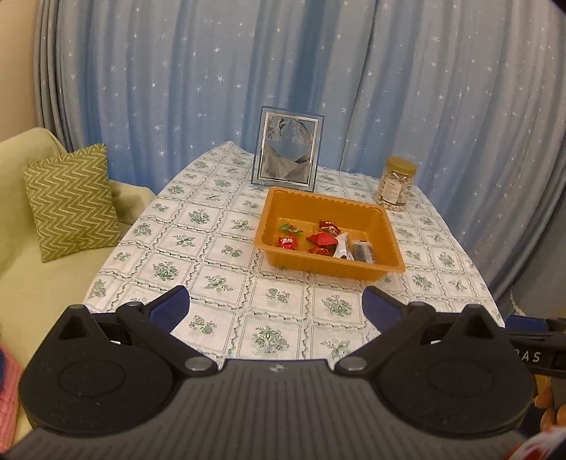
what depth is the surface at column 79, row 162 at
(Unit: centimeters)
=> 78.3 centimeters.
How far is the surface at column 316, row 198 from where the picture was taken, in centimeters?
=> 58.8 centimeters.
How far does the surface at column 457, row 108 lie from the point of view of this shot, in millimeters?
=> 807 millimeters.
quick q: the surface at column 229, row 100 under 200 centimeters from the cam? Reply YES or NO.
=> YES.
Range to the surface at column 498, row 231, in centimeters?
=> 105.5 centimeters.
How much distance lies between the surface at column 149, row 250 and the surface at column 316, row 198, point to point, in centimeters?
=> 37.1 centimeters.
